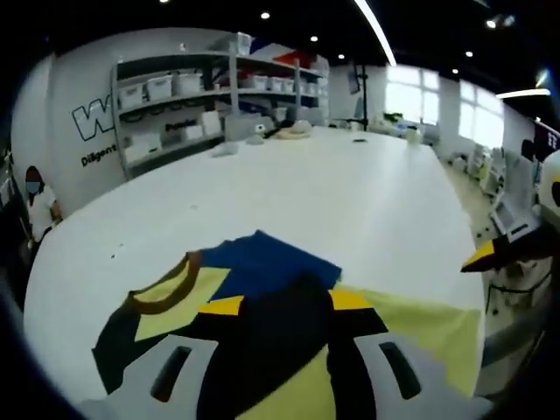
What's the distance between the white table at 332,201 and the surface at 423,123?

Around 561.4 cm.

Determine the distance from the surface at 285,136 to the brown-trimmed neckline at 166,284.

Around 105.6 cm.

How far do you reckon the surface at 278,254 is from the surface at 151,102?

Around 198.4 cm.

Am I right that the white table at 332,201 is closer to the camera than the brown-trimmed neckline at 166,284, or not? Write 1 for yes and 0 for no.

0

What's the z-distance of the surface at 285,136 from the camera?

Around 108.4 cm.

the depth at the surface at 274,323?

Around 16.1 cm.

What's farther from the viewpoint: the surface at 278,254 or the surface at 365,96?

The surface at 365,96.

